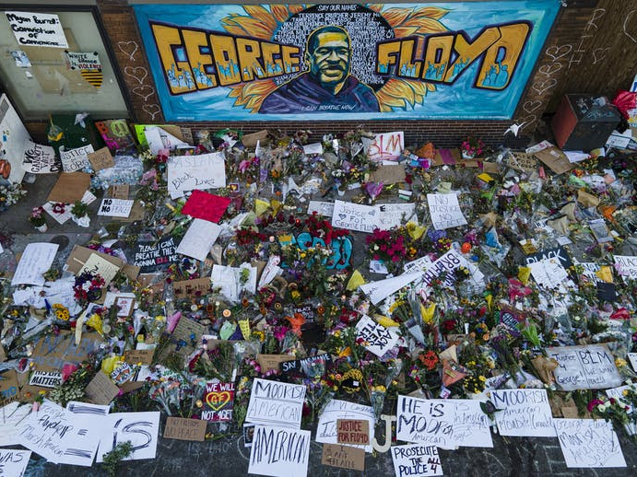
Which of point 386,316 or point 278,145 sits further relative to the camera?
point 278,145

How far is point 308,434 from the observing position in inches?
225

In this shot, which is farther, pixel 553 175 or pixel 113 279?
pixel 553 175

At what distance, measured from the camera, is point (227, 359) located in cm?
623

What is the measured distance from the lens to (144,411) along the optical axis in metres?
5.87

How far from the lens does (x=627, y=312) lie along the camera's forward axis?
6.58m

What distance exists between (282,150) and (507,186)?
4056 millimetres

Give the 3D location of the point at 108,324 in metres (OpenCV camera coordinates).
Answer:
(-3.06, 1.25, 6.52)

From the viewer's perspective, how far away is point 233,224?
24.6 ft

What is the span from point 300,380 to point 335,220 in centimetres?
275

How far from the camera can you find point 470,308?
6679 millimetres

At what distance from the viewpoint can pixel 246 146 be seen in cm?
849

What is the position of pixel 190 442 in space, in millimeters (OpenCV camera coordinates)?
(-1628, 2592, 5704)

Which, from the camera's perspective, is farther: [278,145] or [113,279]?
[278,145]

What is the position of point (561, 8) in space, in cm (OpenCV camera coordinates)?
(351, -332, 658)

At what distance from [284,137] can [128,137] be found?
2912 millimetres

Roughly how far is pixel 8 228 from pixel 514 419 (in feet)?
27.4

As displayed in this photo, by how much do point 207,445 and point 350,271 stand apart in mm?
3170

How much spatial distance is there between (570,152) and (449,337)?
185 inches

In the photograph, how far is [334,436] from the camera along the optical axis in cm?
570

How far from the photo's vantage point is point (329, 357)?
20.5ft
